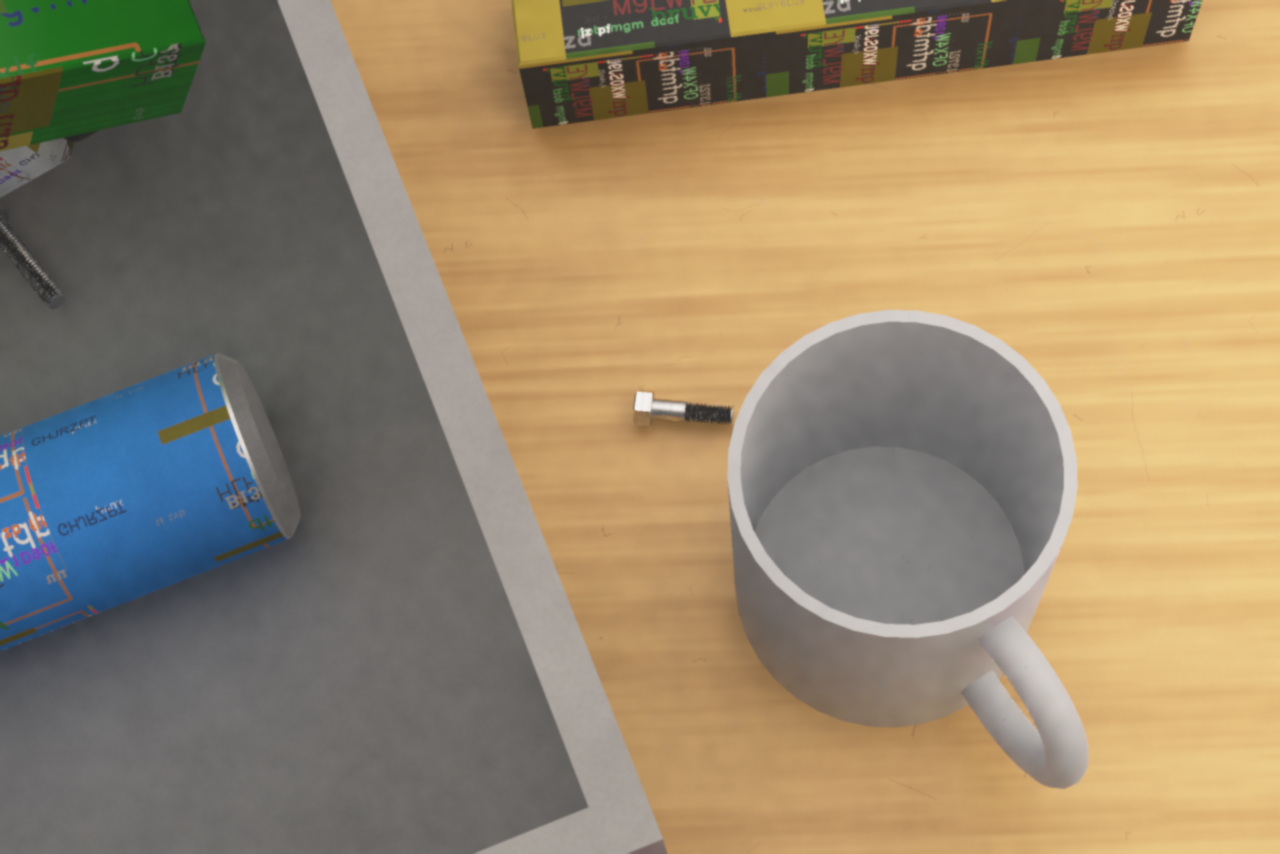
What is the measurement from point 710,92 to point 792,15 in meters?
0.039

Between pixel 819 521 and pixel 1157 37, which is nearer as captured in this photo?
pixel 819 521

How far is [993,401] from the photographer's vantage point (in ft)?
1.748

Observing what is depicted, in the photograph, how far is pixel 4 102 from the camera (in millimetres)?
517

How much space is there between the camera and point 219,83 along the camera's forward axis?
64.7 cm

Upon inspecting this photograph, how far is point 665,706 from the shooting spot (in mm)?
574

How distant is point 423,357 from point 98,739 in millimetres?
249

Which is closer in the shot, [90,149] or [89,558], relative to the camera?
[89,558]

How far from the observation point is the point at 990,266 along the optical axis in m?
0.613

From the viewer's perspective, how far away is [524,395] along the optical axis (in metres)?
0.608

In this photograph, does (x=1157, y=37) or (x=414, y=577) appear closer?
(x=414, y=577)

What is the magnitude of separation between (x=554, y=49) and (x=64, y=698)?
8.79 inches

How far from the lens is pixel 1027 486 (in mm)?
548

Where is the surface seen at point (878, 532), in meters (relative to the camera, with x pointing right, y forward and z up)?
(0.065, 0.583, -0.029)

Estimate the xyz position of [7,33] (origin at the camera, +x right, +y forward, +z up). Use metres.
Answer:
(-0.150, 0.512, 0.093)

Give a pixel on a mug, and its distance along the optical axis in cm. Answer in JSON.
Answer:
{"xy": [907, 529], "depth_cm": 58.3}

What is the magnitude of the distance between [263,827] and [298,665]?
0.145 feet

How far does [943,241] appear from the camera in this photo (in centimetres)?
61.7
